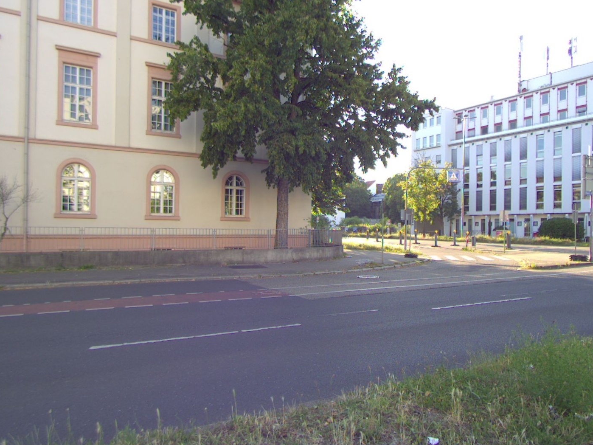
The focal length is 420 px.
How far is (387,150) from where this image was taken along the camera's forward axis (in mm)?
19120

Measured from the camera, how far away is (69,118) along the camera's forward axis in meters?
18.4

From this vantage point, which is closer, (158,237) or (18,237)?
(18,237)

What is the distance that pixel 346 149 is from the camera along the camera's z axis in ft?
60.8

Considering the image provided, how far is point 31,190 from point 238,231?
353 inches

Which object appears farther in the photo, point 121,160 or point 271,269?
point 121,160

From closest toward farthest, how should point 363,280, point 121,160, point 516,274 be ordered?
point 363,280 → point 516,274 → point 121,160

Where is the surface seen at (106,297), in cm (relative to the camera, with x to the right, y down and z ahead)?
(-403, 154, 905)

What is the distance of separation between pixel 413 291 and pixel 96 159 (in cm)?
1507

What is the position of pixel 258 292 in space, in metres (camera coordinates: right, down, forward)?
(-0.87, 1.55, 9.62)

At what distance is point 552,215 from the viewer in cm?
5492

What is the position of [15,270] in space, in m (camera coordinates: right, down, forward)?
(-8.63, 1.41, 13.23)

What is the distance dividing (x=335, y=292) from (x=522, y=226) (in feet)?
203

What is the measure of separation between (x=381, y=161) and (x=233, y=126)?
719cm

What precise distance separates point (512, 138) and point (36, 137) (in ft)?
206

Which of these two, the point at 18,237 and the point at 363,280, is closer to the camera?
the point at 363,280

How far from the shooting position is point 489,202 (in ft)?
216

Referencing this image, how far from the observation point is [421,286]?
1069cm

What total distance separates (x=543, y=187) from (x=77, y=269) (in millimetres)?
61624

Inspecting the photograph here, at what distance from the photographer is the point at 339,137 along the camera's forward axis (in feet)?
59.0

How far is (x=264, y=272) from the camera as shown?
14417mm

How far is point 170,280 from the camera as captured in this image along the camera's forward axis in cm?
1215

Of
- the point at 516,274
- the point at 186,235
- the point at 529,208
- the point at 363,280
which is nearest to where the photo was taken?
the point at 363,280
